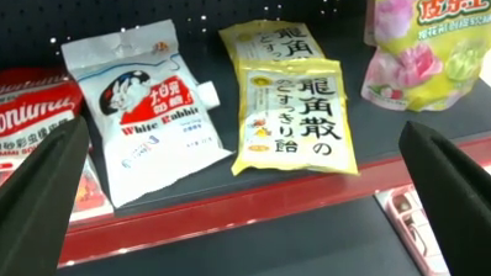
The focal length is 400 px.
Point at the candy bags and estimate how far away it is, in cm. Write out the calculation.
Pixel: (297, 107)
Endpoints: (239, 117), (346, 116)
Span in pixels = sqrt((346 - 239)^2 + (117 - 116)^2) = 107 px
Physical span ≈ 12.3 cm
Depth = focal length * physical span / span in pixels = 400 * 12.3 / 107 = 46.0 cm
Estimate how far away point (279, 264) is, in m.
0.786
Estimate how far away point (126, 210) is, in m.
0.408
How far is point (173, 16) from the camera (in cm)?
58.1
